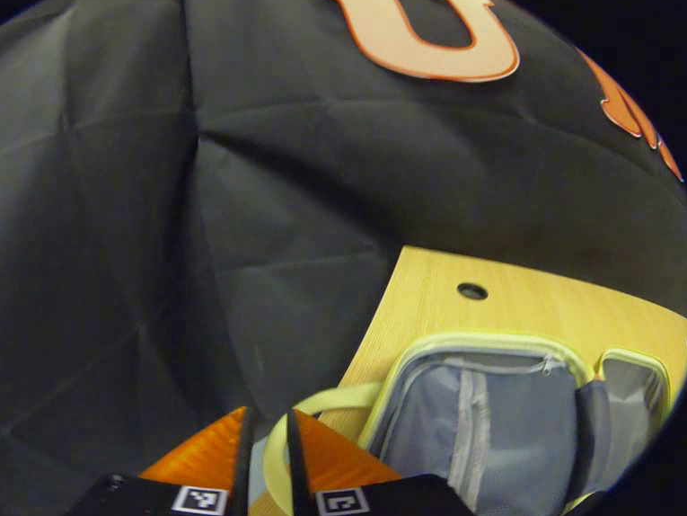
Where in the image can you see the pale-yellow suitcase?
(479, 428)

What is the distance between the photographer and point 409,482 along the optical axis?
63mm

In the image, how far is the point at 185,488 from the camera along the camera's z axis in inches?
1.87

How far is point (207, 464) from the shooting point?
68 mm

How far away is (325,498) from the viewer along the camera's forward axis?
0.180ft

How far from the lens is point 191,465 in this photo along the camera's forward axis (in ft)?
0.21

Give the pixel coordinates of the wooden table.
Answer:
[524,312]

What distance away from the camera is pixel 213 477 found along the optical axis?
0.198 ft

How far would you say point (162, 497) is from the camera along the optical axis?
0.04m

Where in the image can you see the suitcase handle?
[317, 398]

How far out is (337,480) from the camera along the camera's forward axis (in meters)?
0.07
